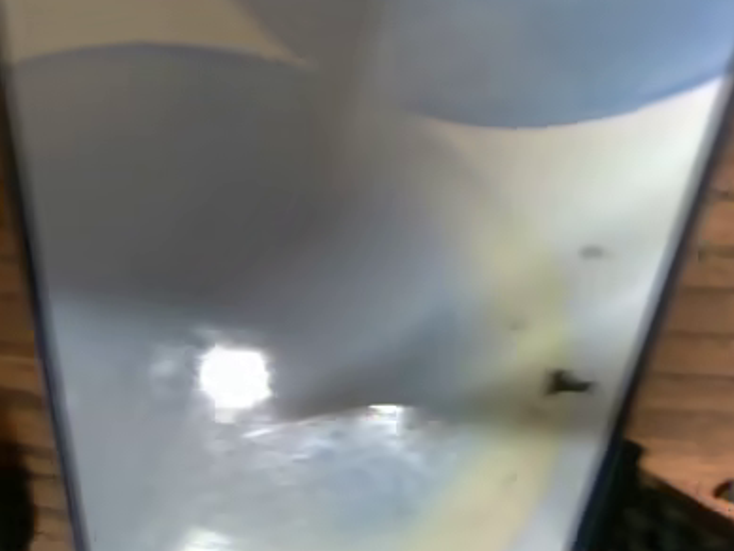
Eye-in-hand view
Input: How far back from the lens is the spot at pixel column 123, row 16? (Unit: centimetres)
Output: Approximately 6.1 cm.
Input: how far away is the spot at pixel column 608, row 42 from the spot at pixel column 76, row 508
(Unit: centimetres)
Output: Approximately 9.7 cm.
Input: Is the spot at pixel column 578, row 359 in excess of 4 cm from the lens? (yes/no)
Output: Yes.
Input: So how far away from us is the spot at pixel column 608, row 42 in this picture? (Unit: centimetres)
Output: Approximately 6.9 cm.
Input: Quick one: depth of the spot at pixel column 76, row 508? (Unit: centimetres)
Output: Approximately 9.1 cm.
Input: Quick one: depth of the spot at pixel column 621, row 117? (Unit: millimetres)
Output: Approximately 73 mm.
